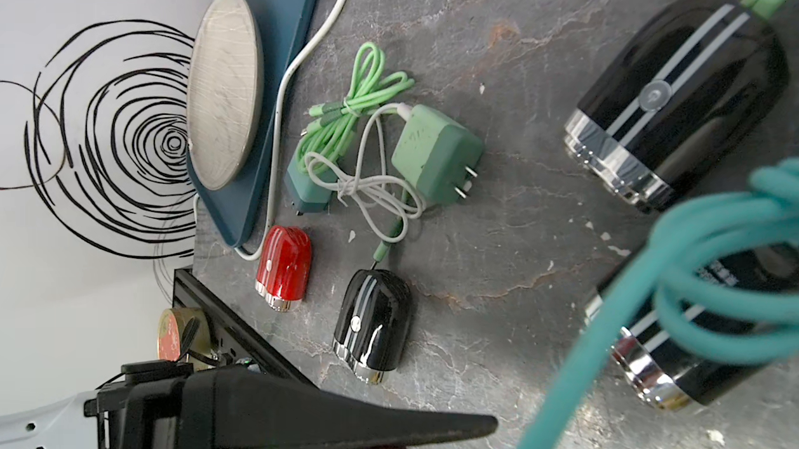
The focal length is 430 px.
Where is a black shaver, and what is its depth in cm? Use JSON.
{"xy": [695, 80], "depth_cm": 15.1}
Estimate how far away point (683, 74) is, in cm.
15.3
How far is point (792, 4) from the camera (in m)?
0.15
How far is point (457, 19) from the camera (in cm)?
26.7
